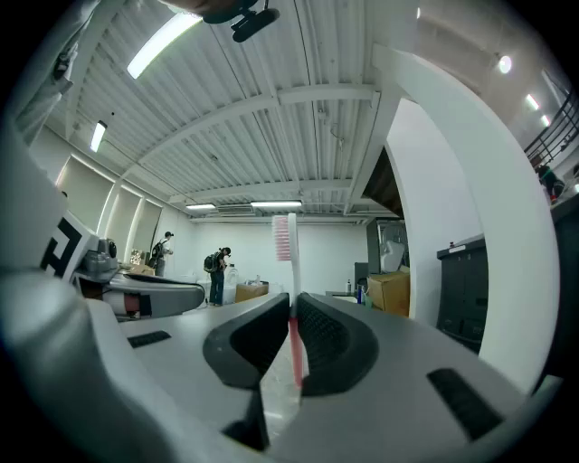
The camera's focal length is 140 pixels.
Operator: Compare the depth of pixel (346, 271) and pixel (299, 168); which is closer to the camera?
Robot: Looks like pixel (299, 168).
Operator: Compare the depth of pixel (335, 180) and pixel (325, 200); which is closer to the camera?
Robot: Looks like pixel (335, 180).
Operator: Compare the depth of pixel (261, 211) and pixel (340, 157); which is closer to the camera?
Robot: Looks like pixel (340, 157).
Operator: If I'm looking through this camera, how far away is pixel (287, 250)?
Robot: 0.10 metres from the camera.
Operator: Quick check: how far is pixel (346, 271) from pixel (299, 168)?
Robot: roughly 2.87 metres
